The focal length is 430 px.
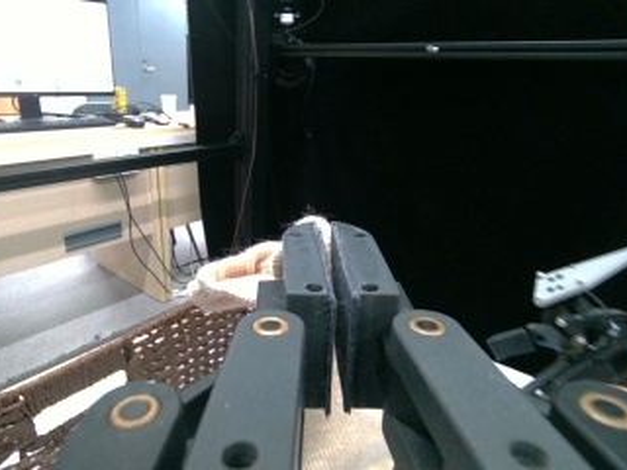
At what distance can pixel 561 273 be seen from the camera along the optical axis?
0.398 metres

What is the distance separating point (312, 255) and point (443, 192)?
4.239 ft

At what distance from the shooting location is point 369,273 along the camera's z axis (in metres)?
0.087

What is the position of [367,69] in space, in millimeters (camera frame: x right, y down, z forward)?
(169, -530, 1375)

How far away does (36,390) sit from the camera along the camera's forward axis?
0.977 ft

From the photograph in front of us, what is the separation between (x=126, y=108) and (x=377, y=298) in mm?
2153

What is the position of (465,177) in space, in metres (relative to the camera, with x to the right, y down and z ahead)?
(0.435, -0.167, 1.264)

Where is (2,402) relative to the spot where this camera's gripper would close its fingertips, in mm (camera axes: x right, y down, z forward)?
(-219, 111, 167)

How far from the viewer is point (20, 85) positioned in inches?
60.11

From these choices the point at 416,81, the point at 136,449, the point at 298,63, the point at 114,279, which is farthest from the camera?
the point at 114,279

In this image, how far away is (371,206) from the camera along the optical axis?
149.8cm

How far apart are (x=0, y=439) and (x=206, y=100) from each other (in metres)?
1.345

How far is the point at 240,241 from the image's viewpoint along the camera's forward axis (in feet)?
5.528

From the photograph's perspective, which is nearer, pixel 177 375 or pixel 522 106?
pixel 177 375

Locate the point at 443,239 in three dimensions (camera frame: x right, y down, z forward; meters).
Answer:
(0.401, 0.015, 1.359)

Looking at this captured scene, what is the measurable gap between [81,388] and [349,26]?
1326mm

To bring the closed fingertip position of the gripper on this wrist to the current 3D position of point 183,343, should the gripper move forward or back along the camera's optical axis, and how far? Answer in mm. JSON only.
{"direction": "forward", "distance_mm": 293}

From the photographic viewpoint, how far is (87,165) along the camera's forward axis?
1124mm

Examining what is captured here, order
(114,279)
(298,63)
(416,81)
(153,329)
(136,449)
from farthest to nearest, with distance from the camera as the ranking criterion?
1. (114,279)
2. (298,63)
3. (416,81)
4. (153,329)
5. (136,449)

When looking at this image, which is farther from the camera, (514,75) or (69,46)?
(69,46)

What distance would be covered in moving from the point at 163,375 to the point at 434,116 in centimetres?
112.1

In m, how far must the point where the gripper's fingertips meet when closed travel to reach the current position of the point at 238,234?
1.597

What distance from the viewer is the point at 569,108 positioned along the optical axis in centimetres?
106.8

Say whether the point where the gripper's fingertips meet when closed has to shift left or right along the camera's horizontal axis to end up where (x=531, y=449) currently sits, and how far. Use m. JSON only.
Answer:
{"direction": "right", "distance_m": 0.024}

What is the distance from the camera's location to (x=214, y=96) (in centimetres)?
147.9

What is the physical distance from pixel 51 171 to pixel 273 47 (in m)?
0.825

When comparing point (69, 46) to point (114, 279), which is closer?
point (69, 46)
